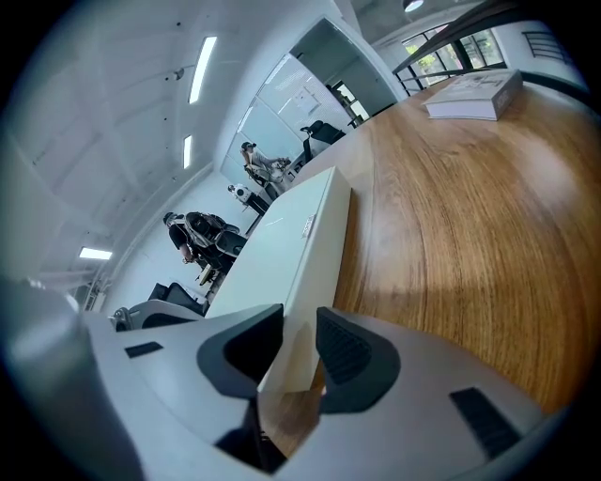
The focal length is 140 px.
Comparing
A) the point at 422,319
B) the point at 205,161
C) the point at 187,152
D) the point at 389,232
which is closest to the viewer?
the point at 422,319

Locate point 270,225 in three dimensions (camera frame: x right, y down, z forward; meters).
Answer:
(-0.051, -0.016, 0.226)

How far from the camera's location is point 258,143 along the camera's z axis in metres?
3.00

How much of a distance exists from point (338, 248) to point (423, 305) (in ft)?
0.38

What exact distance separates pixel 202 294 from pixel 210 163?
4150mm

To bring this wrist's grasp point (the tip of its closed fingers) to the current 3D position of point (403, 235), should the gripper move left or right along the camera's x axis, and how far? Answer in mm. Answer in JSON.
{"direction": "right", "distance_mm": 117}

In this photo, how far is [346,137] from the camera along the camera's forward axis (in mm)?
597

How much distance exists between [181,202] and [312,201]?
206.98 inches

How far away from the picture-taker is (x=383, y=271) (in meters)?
0.13

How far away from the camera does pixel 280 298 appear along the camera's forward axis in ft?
0.39

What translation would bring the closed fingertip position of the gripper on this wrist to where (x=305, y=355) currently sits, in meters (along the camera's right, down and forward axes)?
(0.010, 0.058, 0.002)

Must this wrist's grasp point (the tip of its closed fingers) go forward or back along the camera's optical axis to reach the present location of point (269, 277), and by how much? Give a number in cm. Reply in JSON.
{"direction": "forward", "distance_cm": 3.5}

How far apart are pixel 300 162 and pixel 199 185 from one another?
355.3 cm

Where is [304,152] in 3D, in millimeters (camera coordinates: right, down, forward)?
(46, -1598, 2486)

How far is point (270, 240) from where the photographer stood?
0.19m

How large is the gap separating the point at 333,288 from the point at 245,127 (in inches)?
154.47

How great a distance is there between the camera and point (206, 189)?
4.07m

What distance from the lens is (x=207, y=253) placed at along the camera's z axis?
1459mm

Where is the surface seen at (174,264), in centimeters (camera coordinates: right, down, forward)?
(-370.6, 82.9, 322.3)

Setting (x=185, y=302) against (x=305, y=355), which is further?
(x=185, y=302)

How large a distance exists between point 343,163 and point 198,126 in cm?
472.3

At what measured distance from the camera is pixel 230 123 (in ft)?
8.88

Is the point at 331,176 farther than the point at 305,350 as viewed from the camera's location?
Yes

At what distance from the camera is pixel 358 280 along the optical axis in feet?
0.48

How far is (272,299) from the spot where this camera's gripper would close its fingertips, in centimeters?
2.7

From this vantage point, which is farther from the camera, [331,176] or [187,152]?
[187,152]

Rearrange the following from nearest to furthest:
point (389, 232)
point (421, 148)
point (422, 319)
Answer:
point (422, 319)
point (389, 232)
point (421, 148)
